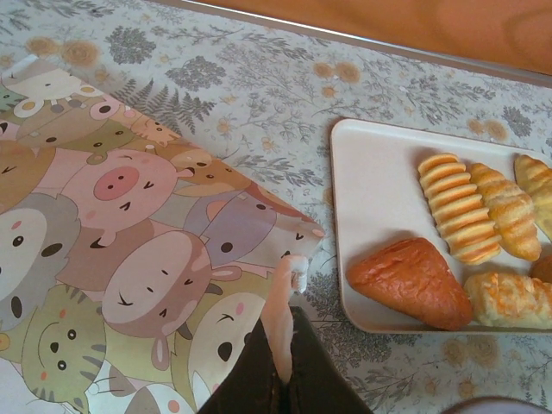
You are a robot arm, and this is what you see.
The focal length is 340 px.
Say how far the orange-brown wedge at (406, 280) is from the small crusty loaf at (510, 297). [inches] Just the number. 5
What would the orange-brown wedge at (406, 280) measure tip to tip in inches? Just the number. 5
Okay, the orange-brown wedge at (406, 280) versus the striped loaf at (457, 207): which one's closer to the camera? orange-brown wedge
Quick one: depth of the twisted pastry at (510, 213) in inches? Just the number. 16
